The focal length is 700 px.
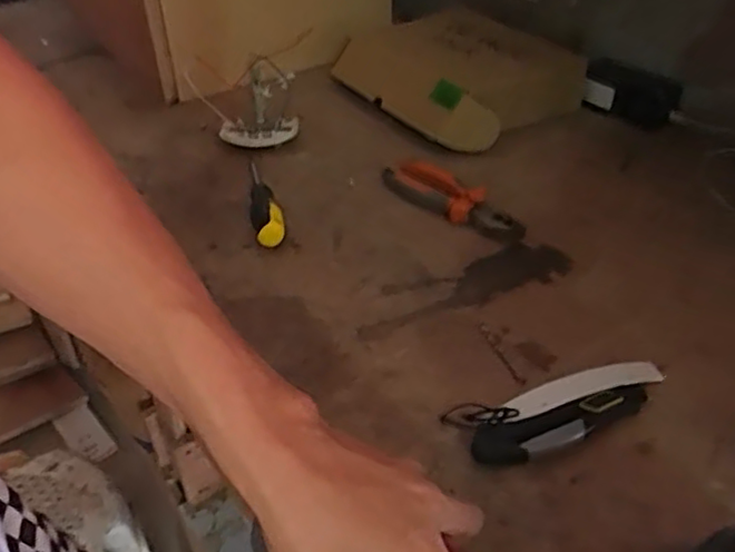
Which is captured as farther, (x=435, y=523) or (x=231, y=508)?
(x=231, y=508)

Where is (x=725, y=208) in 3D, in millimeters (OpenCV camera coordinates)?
(397, -75, 774)

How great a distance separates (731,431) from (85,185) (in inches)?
18.50

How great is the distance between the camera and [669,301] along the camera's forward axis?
0.649m

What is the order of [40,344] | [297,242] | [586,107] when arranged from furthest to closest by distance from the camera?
[40,344] > [586,107] > [297,242]

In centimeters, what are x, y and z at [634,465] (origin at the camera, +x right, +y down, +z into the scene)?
(19.1, 13.6, 50.0)

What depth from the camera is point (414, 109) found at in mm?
1106

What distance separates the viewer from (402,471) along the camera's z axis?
1.198ft

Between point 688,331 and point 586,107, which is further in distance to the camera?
point 586,107

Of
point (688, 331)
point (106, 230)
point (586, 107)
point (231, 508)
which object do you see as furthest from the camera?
point (231, 508)

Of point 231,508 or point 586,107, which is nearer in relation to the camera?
point 586,107

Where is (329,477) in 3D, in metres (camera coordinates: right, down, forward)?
(-0.018, 0.096, 0.330)

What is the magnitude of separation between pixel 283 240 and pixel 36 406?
113.0 cm

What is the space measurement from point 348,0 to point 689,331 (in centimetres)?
79.3

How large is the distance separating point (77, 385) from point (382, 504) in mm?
1422

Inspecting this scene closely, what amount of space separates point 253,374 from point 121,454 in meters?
1.350

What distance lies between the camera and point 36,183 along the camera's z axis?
0.963ft

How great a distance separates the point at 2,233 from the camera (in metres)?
0.294

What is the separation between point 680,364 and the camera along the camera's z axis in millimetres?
573

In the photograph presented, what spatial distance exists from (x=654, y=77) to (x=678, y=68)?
0.041m

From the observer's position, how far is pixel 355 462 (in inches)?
13.64

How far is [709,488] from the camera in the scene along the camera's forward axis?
0.486m

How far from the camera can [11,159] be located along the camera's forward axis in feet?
0.951
